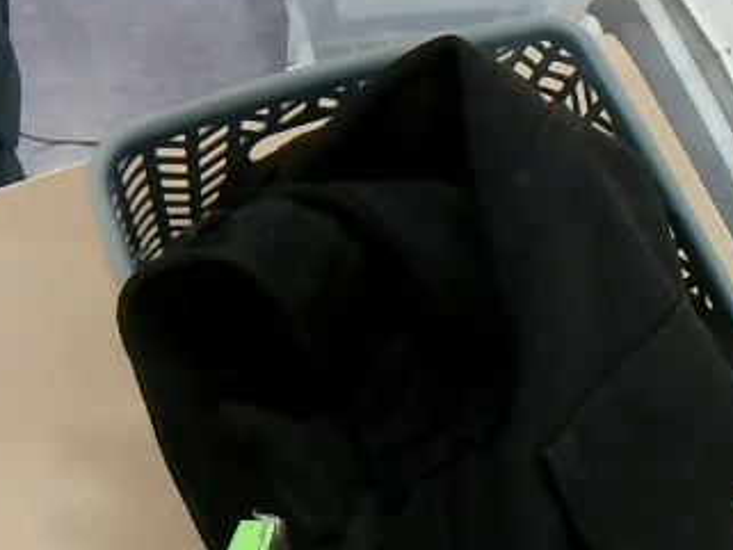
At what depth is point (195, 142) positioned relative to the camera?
0.313 meters

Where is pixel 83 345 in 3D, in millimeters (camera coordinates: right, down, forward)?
(-138, 34, 384)

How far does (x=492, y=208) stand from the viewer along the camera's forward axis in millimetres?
229

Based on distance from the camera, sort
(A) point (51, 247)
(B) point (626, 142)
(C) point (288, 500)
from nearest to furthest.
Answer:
(C) point (288, 500) → (B) point (626, 142) → (A) point (51, 247)

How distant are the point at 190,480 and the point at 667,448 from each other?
141 millimetres

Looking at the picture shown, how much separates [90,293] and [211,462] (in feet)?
0.550

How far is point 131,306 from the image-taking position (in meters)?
0.248

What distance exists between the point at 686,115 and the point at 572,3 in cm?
88.8

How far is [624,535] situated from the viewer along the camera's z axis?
20.4 cm

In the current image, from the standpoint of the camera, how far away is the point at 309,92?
0.317m

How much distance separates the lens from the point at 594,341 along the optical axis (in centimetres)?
21.0

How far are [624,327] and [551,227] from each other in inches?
1.33

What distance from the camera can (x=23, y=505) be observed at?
1.155 feet

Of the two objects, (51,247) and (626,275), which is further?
(51,247)

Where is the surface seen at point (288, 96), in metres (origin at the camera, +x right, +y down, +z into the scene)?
(-0.031, -0.068, 0.314)

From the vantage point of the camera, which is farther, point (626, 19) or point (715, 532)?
point (626, 19)

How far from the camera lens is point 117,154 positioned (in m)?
0.287

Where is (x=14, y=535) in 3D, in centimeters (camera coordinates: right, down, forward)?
(-16.6, 11.8, 34.6)

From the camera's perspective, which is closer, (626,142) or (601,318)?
(601,318)

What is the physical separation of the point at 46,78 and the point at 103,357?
1173 mm

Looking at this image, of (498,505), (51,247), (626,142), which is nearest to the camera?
(498,505)

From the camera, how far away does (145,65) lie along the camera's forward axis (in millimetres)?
1443

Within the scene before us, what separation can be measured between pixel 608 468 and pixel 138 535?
23.8 centimetres
